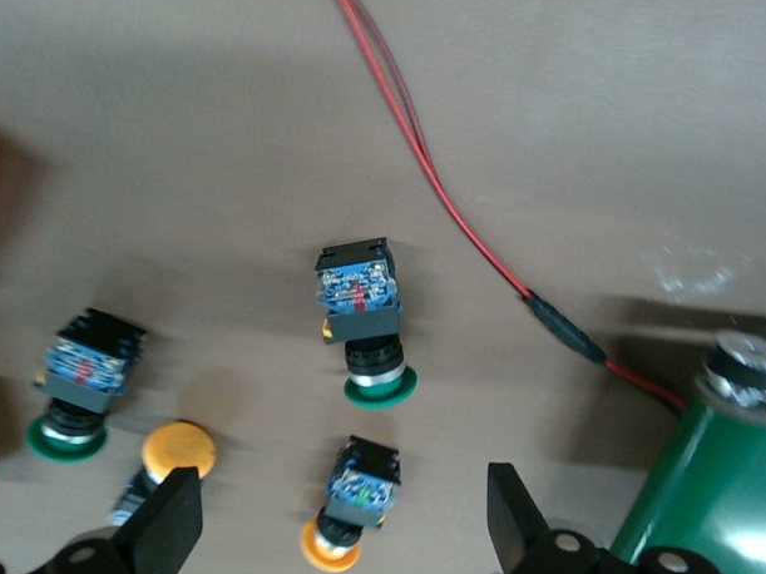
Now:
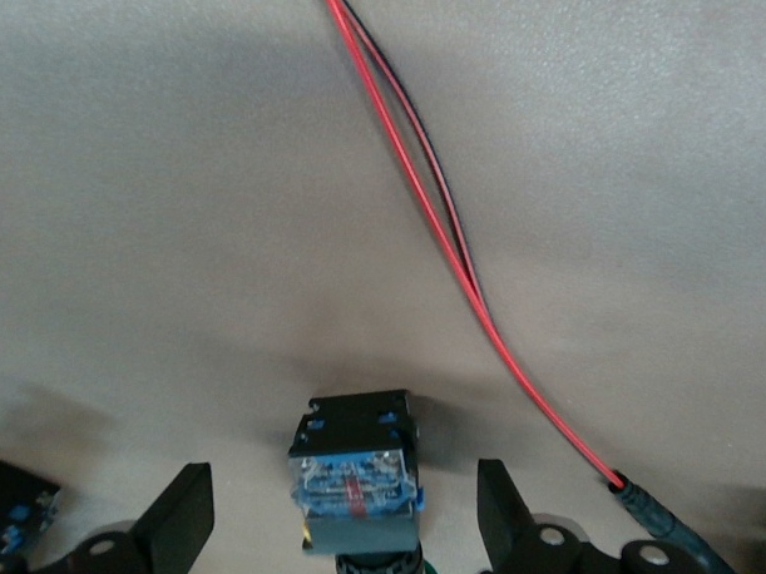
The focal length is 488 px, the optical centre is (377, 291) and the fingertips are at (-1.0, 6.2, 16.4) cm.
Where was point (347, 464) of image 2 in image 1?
[352, 272]
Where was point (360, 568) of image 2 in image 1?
[362, 351]
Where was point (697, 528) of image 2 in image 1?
[581, 326]
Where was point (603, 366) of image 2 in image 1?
[512, 213]
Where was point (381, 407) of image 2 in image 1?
[371, 245]
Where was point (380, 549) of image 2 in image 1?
[375, 334]
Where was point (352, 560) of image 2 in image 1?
[357, 347]
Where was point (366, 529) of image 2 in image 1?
[366, 318]
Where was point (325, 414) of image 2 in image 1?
[334, 251]
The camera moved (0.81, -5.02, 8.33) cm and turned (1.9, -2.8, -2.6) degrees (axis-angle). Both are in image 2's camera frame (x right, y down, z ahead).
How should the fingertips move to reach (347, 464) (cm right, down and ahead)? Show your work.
Match in image 1: (352, 272)
Lens distortion: small
Corrected for the turn = (352, 272) rotated by (-1.9, 2.8, 2.6) degrees = (376, 288)
Parallax in y = 288 - 464 = -176 px
Pixels from centre = 288 - 291 = -3 px
Depth = (focal length · move down - pixels from centre · move ahead) / parallax = (488 · (-5.02) - (-3) · 8.33) / (-176) = (-2449.76 - (-24.99)) / (-176) = -2424.77 / (-176) = 13.8 cm
Right of the camera = (x - centre x) · depth / focal length = (347 - 377) · 13.8 / 488 = -0.8 cm
Down from the camera = (y - centre y) · depth / focal length = (464 - 291) · 13.8 / 488 = 4.9 cm
From the fingertips = (right, down, depth) - fingertips = (-0.8, 4.9, 13.8) - (-1.0, 6.2, 16.4) = (0.2, -1.3, -2.6) cm
Between the fingers? maybe
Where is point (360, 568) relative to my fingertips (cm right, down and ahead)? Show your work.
Match in image 1: (362, 351)
Lens distortion: small
Corrected for the turn = (362, 351) rotated by (-1.9, 2.8, 2.6) degrees = (383, 367)
Parallax in y = 367 - 568 = -201 px
Pixels from centre = 367 - 291 = 76 px
Depth = (focal length · move down - pixels from centre · move ahead) / parallax = (488 · (-5.02) - 76 · 8.33) / (-201) = (-2449.76 - 633.08) / (-201) = -3082.84 / (-201) = 15.3 cm
Right of the camera = (x - centre x) · depth / focal length = (360 - 377) · 15.3 / 488 = -0.5 cm
Down from the camera = (y - centre y) · depth / focal length = (568 - 291) · 15.3 / 488 = 8.7 cm
From the fingertips = (right, down, depth) - fingertips = (-0.5, 8.7, 15.3) - (-1.0, 6.2, 16.4) = (0.5, 2.5, -1.1) cm
Between the fingers? no
